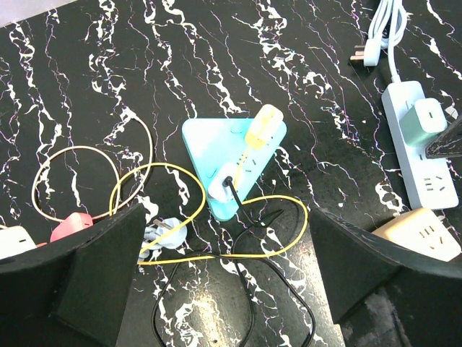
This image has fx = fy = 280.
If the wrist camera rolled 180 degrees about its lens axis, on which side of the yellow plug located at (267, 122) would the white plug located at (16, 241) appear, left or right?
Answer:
Right.
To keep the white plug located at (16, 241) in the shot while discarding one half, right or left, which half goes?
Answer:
Right.
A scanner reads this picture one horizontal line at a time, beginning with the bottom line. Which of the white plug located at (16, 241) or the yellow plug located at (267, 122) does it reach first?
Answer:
The white plug.
